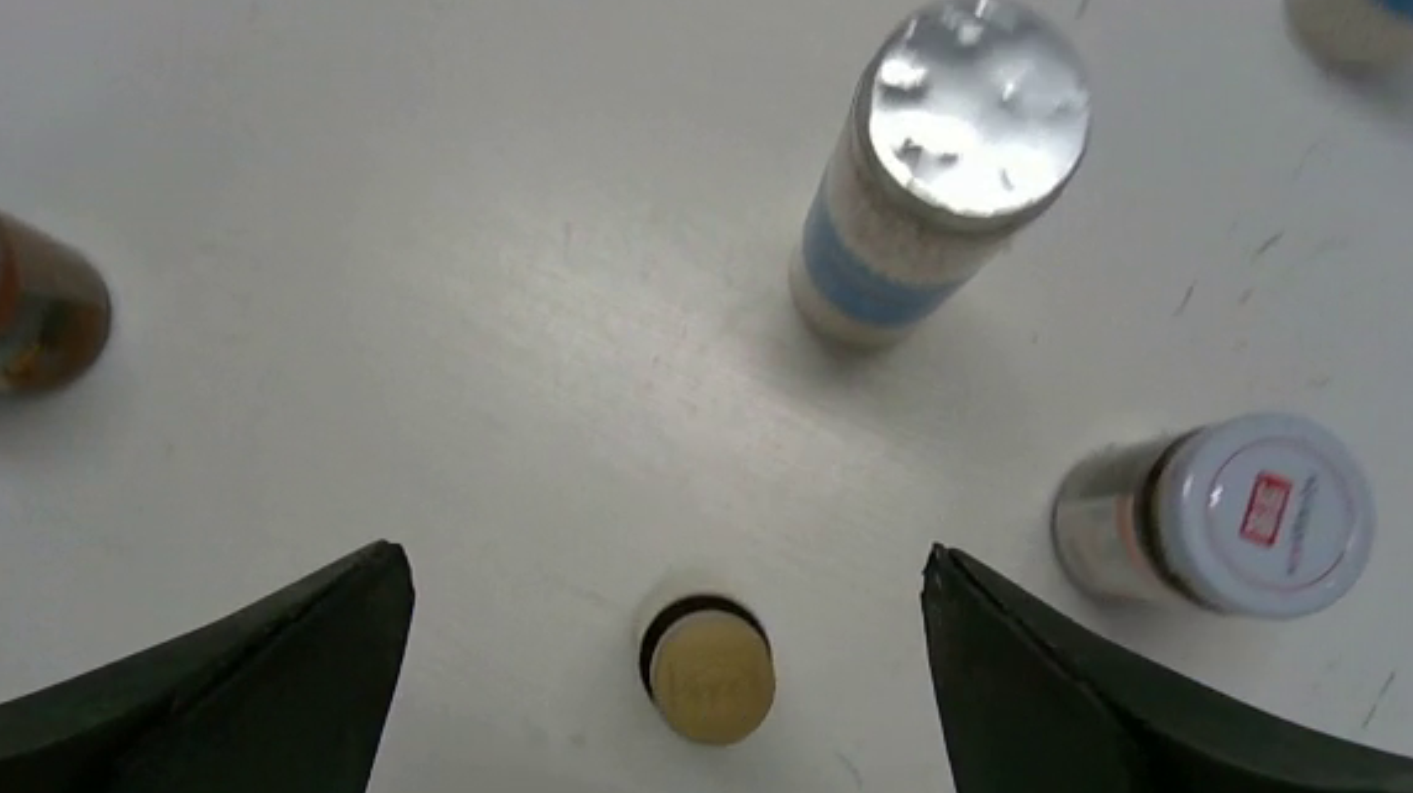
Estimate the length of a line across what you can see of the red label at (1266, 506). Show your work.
Physical size: about 2.1 cm
Opposite edges: (1255, 542), (1276, 476)
Apparent size = sqrt((1276 - 1255)^2 + (542 - 476)^2) = 69 px
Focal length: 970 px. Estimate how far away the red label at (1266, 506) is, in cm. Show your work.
Distance = focal length * physical size / apparent size = 970 * 2.1 / 69 = 29.5 cm
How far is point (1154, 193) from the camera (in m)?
0.40
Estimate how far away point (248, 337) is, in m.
0.37
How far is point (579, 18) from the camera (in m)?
0.39
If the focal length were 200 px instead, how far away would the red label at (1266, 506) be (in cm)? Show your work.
Distance = focal length * physical size / apparent size = 200 * 2.1 / 69 = 6.1 cm
